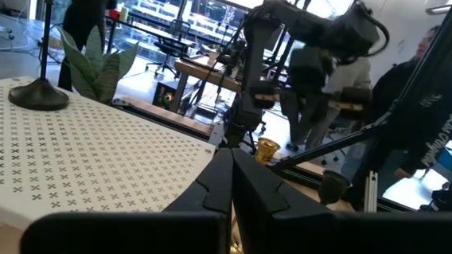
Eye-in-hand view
For the black holder near (37, 97) to get to the gold holder near (269, 146), it must be dragged across the image to the right.
The vertical direction in the picture that takes the black holder near (37, 97) to the gold holder near (269, 146) is down.
